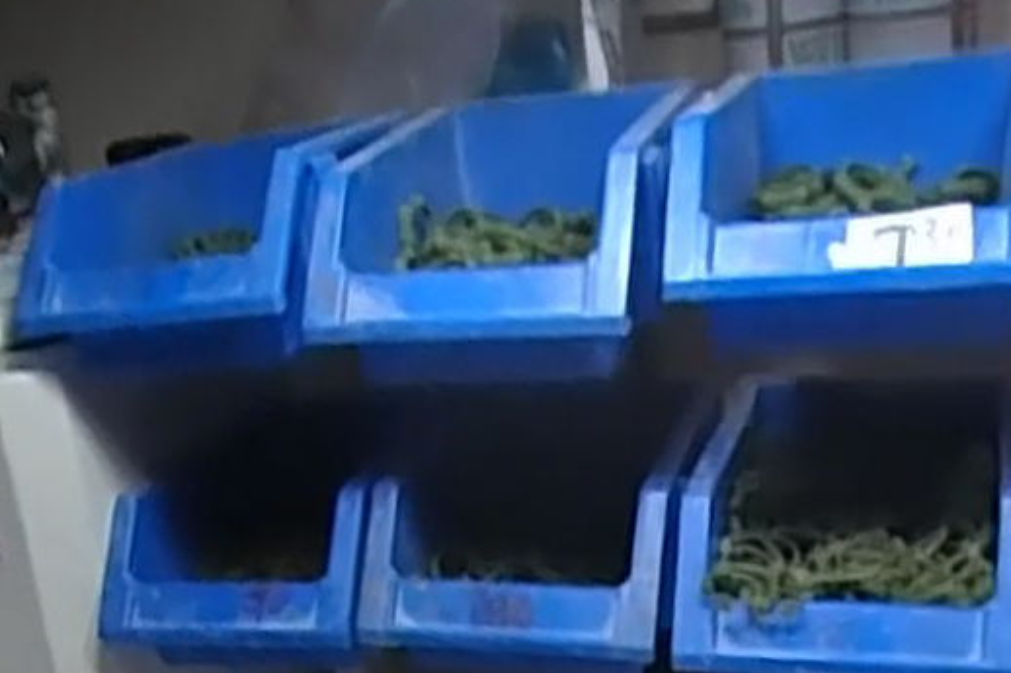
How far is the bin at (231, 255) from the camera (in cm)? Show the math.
Endpoints: (16, 341), (399, 119)
Physical span ≈ 19.4 cm
Apparent span = sqrt((399 - 16)^2 + (341 - 119)^2) = 443 px
Focal length ≈ 1430 px
Distance from the camera = focal length * physical span / apparent span = 1430 * 19.4 / 443 = 62.6 cm
